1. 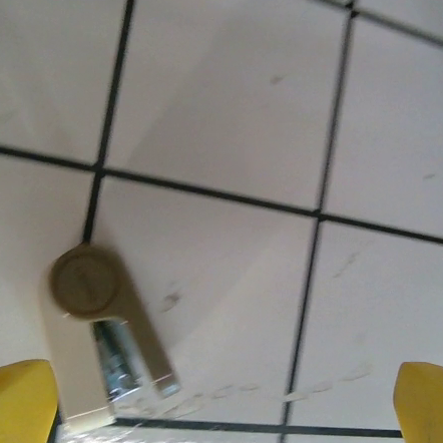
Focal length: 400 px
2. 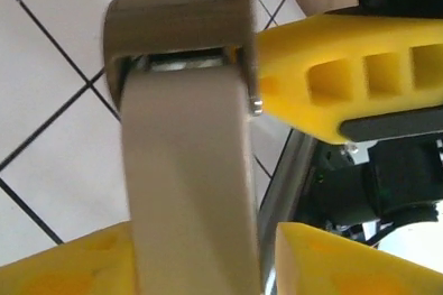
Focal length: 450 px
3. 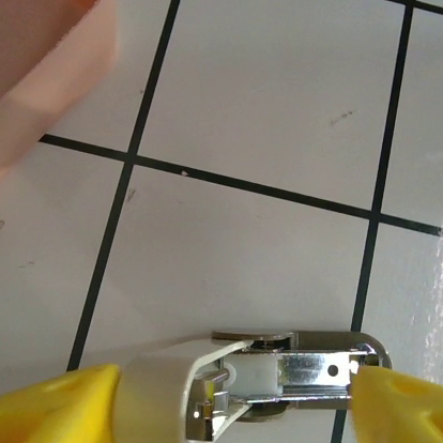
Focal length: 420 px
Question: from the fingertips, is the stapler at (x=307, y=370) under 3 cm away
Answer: no

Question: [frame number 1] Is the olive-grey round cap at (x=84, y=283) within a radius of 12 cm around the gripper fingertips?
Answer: yes

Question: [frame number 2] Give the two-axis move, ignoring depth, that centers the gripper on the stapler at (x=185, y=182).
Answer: Move the gripper 0.4 cm to the left and 2.6 cm up.

